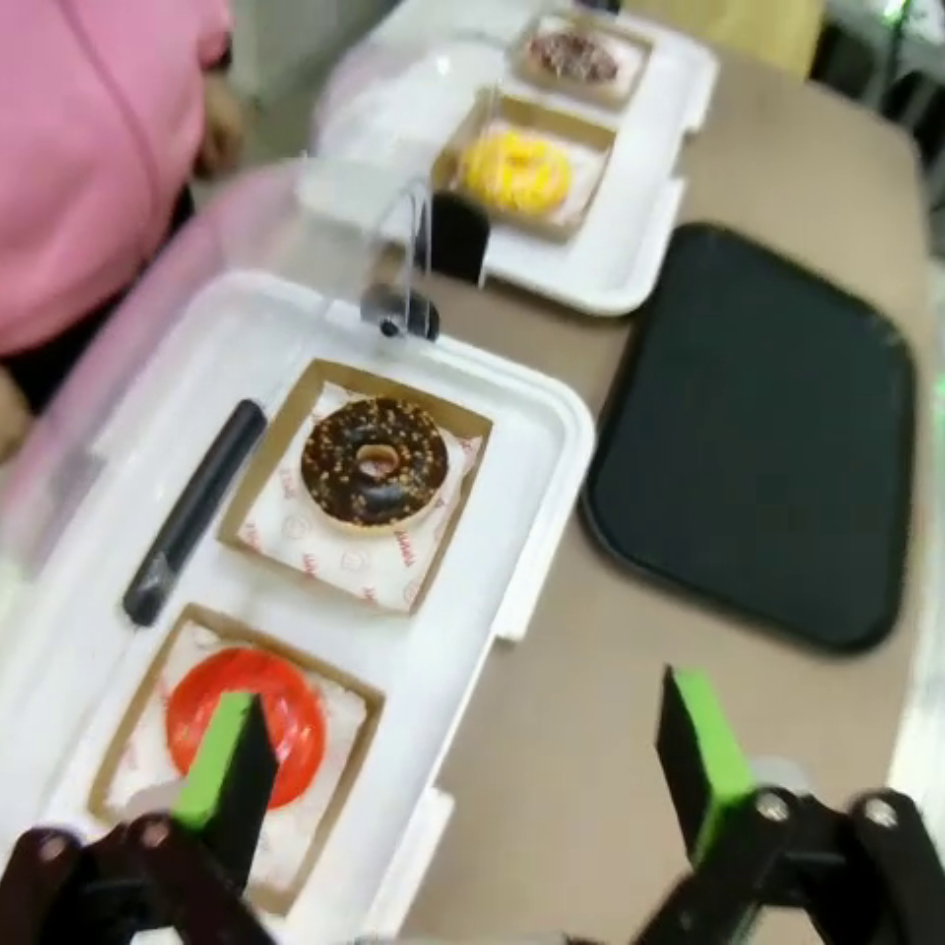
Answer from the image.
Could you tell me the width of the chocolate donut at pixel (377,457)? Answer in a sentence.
Width-wise, the chocolate donut at pixel (377,457) comes in at 3.6 inches.
